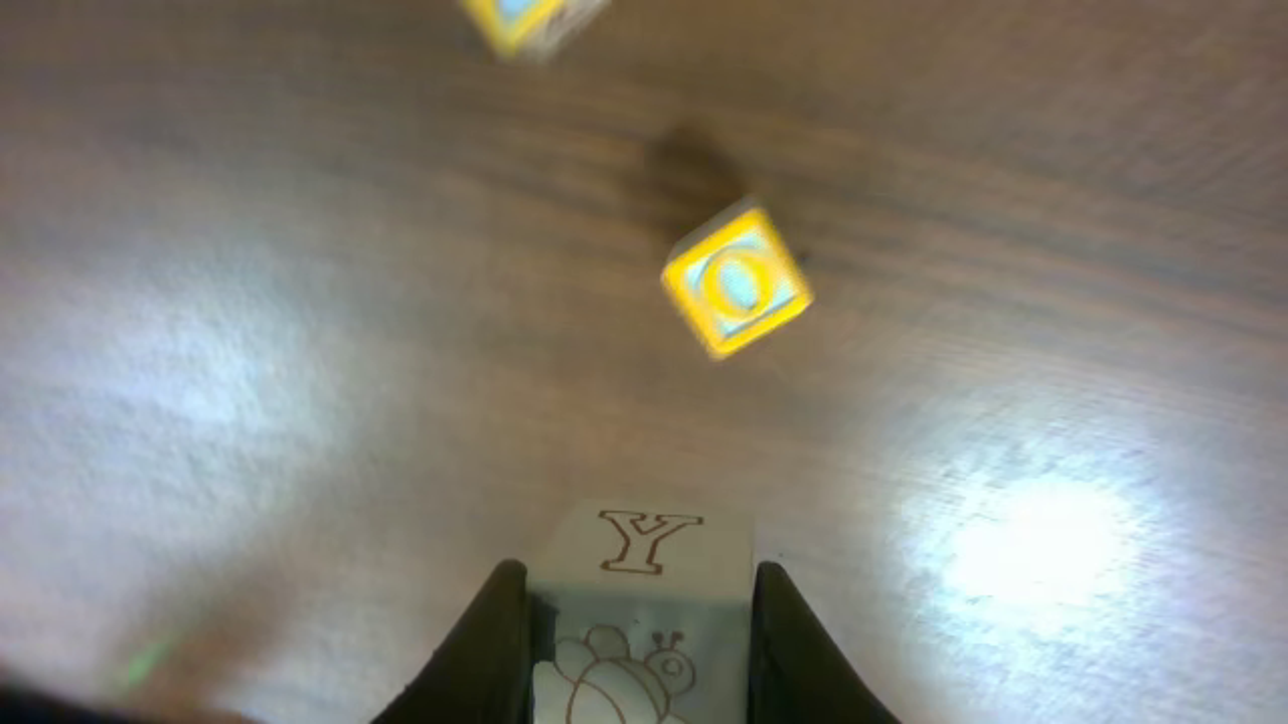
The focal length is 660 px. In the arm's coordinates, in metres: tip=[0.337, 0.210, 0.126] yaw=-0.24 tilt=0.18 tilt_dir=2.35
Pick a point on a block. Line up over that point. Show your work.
Block: pixel (640, 574)
Spot straight below the gripper: (636, 599)
Error right in the picture ~ 0.002 m
Error up in the picture ~ 0.010 m
Picture right, in the arm's axes = (cos(yaw), sin(yaw)) = (cos(-0.24), sin(-0.24)) = (0.971, -0.238)
Picture up, in the arm's axes = (-sin(yaw), cos(yaw)) = (0.238, 0.971)
Move = error right * picture right + error up * picture up = 0.002 * (0.971, -0.238) + 0.010 * (0.238, 0.971) = (0.004, 0.009) m
Target = tip + move = (0.337, 0.210) + (0.004, 0.009) = (0.341, 0.219) m
Length of the move = sqrt(0.004**2 + 0.009**2) = 0.010 m
Lined up already (within 0.02 m)? 0.010 < 0.02, so yes
